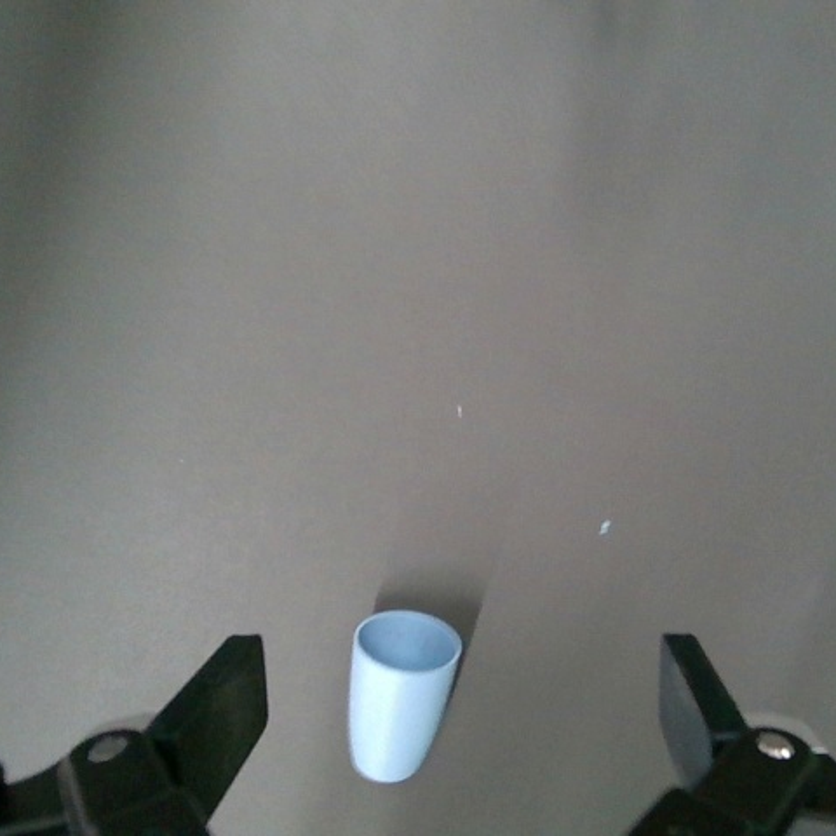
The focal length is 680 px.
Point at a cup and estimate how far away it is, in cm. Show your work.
Pixel: (406, 652)
Opposite edges: (370, 779), (416, 611)
Size in the image = sqrt((416 - 370)^2 + (779 - 611)^2) = 174 px
Actual size: about 12.6 cm
Depth = focal length * actual size / size in the image = 680 * 12.6 / 174 = 49.2 cm
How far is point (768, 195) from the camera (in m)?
0.52
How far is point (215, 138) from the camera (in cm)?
45.9
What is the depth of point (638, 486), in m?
0.54
